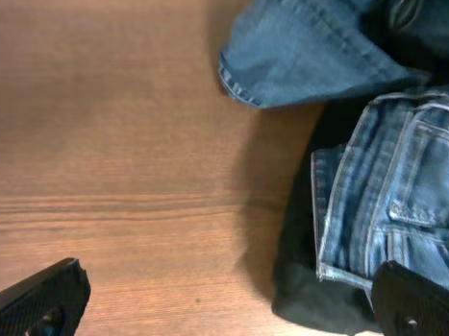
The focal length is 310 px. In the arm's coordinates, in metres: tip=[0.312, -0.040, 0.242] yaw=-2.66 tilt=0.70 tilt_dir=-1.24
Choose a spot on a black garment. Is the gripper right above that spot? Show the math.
Black garment: at (298, 277)
Spot straight below the gripper: (200, 255)
Gap right in the image: about 0.086 m
Gap up in the image: about -0.018 m
Image right, in the arm's axes = (cos(yaw), sin(yaw)) = (cos(-2.66), sin(-2.66)) = (-0.886, -0.463)
Image up, in the arm's axes = (-sin(yaw), cos(yaw)) = (0.463, -0.886)
Move = gap right * image right + gap up * image up = 0.086 * (-0.886, -0.463) + (-0.018) * (0.463, -0.886) = (-0.085, -0.024) m
New position = tip + move = (0.312, -0.040) + (-0.085, -0.024) = (0.227, -0.064) m
Length of the move = sqrt((-0.085)^2 + (-0.024)^2) = 0.088 m
Lined up (within 0.02 m)? 0.088 >= 0.02, so no
